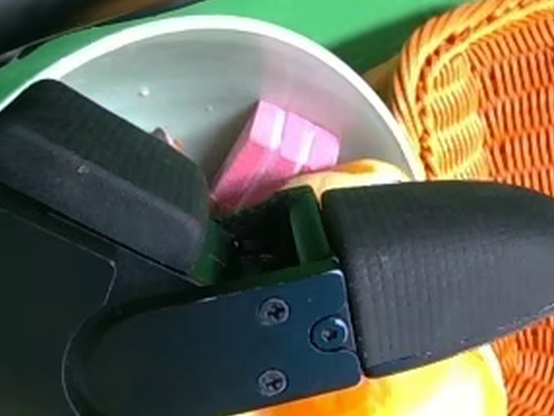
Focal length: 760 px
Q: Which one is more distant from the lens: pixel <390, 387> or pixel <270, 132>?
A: Pixel <270, 132>
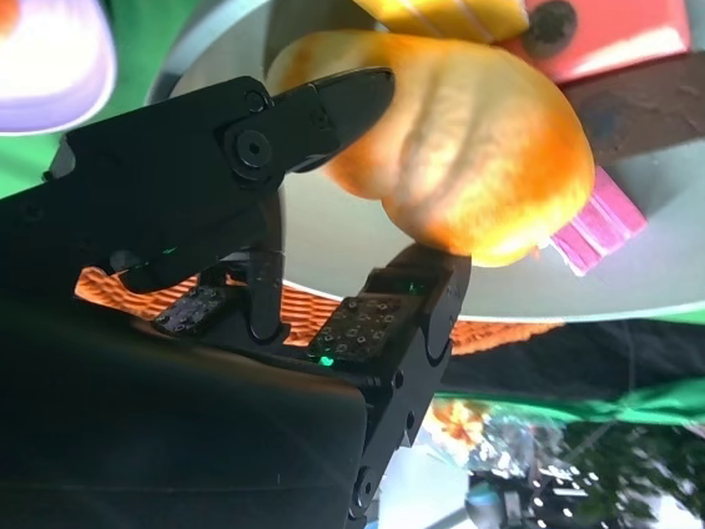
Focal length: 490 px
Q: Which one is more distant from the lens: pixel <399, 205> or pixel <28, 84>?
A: Pixel <28, 84>
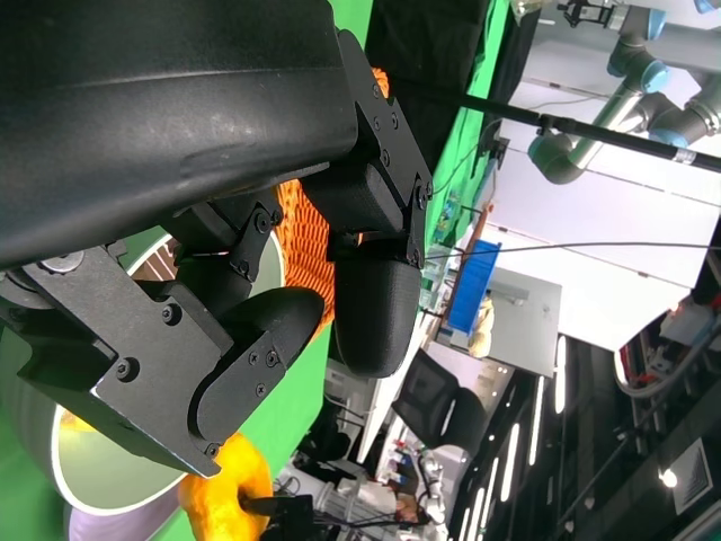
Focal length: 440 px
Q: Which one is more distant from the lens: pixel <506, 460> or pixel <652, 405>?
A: Pixel <506, 460>
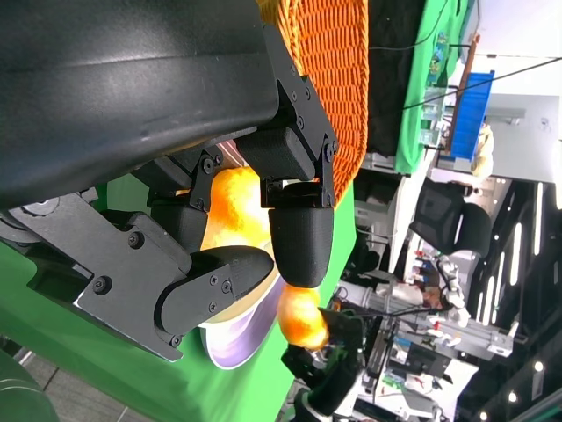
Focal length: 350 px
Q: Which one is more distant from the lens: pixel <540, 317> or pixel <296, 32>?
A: Pixel <540, 317>
